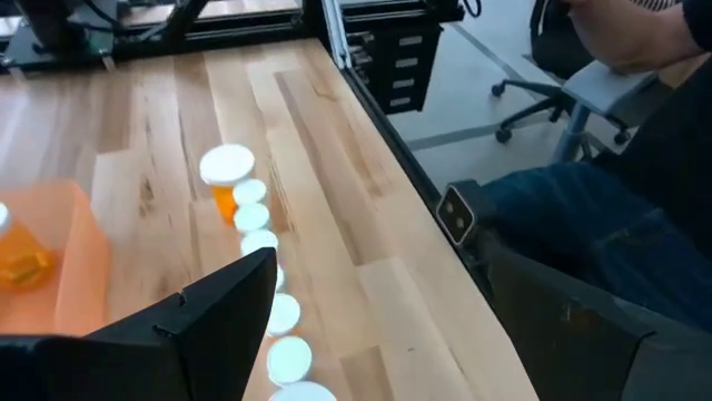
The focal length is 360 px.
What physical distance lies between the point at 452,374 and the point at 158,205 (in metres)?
0.318

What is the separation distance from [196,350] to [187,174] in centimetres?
37.3

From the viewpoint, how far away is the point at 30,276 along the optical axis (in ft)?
0.961

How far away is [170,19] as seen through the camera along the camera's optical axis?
528 millimetres

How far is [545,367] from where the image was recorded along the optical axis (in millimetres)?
81

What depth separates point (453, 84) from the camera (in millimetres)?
2134

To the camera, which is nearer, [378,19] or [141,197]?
[141,197]

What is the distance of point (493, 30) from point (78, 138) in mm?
2853

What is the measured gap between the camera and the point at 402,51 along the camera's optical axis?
2.243 ft

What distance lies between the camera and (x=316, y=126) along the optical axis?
46.1 centimetres

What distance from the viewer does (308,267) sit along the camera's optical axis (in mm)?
329

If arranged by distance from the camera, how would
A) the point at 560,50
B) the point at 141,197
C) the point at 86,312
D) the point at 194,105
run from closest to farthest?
the point at 86,312 < the point at 141,197 < the point at 194,105 < the point at 560,50

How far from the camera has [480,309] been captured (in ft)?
1.020

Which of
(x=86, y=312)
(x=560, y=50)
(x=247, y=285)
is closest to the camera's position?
(x=247, y=285)

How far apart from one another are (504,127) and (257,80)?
160.9 centimetres

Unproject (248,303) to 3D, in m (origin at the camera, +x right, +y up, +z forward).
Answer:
(-0.026, -0.023, 0.085)

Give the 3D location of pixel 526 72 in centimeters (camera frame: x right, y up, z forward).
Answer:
(106.7, 82.7, 226.7)

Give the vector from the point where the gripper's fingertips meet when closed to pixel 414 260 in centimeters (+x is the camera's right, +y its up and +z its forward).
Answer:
(4.3, -3.4, 23.0)

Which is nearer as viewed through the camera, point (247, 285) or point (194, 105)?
point (247, 285)

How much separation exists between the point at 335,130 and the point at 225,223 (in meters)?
0.183

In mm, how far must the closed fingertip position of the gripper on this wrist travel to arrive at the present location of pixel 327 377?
199

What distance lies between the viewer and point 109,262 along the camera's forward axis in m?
0.322

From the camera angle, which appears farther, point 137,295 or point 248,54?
point 248,54

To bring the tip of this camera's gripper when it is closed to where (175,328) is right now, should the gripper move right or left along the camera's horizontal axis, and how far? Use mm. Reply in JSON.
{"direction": "left", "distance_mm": 41}

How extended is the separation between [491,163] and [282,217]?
1538 millimetres

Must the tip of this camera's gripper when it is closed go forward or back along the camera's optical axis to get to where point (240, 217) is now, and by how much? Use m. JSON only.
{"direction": "forward", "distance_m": 0.173}

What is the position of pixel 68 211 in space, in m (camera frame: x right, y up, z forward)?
(-0.244, -0.006, 0.300)
